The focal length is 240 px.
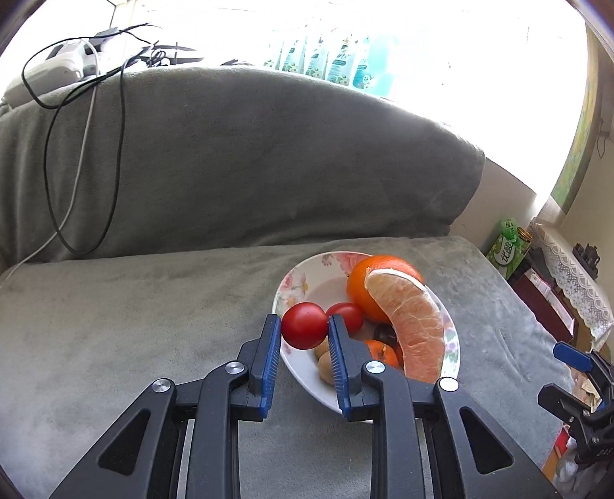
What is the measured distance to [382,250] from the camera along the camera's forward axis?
335mm

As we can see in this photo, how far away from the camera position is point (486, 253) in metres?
0.68

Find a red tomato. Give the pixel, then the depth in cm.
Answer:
(304, 326), 11.2 cm

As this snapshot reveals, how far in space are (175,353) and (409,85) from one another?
1455mm

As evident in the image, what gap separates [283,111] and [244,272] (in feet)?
0.56

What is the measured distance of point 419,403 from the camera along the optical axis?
60 mm

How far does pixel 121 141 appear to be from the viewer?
0.16 metres

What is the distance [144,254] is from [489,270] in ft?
1.79

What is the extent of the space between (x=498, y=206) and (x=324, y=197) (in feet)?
1.92

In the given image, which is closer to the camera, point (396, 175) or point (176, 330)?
point (176, 330)

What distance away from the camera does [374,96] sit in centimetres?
24.6

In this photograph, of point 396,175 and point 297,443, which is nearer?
point 297,443

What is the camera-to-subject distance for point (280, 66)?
489 mm

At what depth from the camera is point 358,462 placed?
12.2cm

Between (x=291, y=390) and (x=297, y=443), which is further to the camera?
(x=291, y=390)

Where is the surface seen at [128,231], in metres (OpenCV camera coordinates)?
(-0.203, -0.023, 0.225)

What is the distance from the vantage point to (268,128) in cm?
22.3

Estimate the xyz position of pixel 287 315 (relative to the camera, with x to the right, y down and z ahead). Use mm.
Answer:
(-10, 33, 118)
